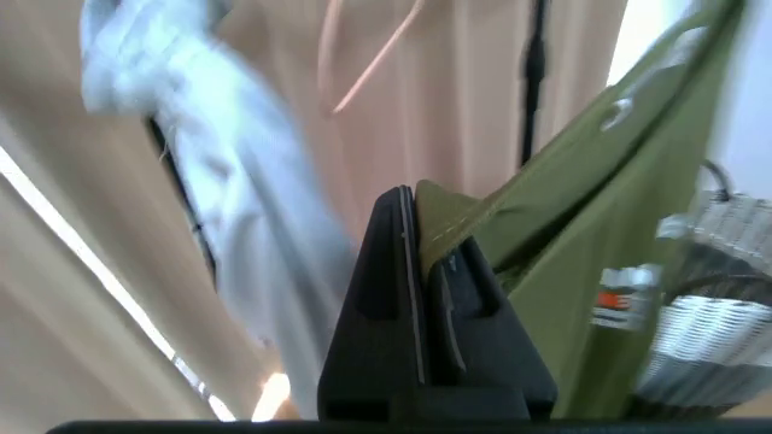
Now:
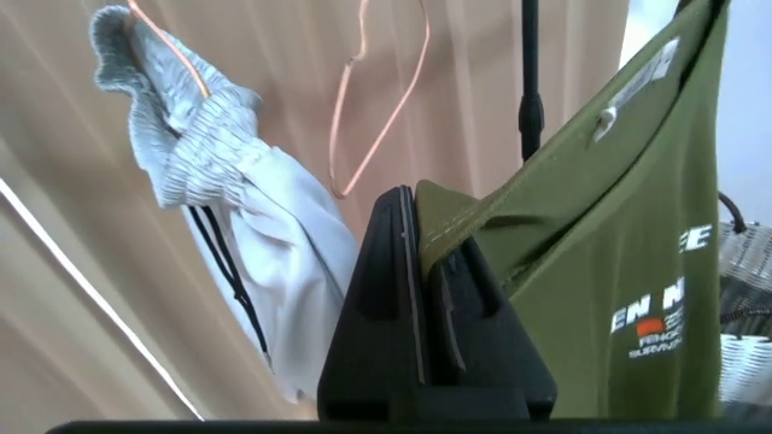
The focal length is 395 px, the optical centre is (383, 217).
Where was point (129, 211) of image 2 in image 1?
[100, 144]
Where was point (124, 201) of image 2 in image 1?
[94, 133]
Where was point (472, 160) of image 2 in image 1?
[465, 116]
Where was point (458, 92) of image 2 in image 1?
[457, 40]
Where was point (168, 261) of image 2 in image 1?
[143, 201]
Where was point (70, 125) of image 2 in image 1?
[27, 40]
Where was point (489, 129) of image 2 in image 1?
[485, 84]
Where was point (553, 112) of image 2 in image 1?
[551, 71]
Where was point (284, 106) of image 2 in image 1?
[270, 40]
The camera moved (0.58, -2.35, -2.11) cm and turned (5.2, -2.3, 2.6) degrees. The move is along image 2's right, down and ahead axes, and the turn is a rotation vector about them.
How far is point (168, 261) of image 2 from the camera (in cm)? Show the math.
Match in image 1: (143, 201)
Lens distortion: small
With the camera's turn undone = (143, 201) rotated by (-5.2, 2.3, -2.6) degrees = (164, 247)
Shift in y = 247 - 261 = -14 px
Pixels from centre = 247 - 217 = 30 px
Depth = (focal length × move down - pixels from centre × move ahead) / shift = (395 × (-2.35) - 30 × (-2.11)) / (-14) = (-928.25 - (-63.3)) / (-14) = -864.95 / (-14) = 61.8 cm
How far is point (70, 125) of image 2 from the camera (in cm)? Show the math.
Match in image 1: (27, 40)
Lens distortion: small
With the camera's turn undone = (27, 40) rotated by (-5.2, 2.3, -2.6) degrees = (59, 101)
Shift in y = 101 - 125 = -24 px
Pixels from centre = 101 - 217 = -116 px
Depth = (focal length × move down - pixels from centre × move ahead) / shift = (395 × (-2.35) - (-116) × (-2.11)) / (-24) = (-928.25 - 244.76) / (-24) = -1173.01 / (-24) = 48.9 cm
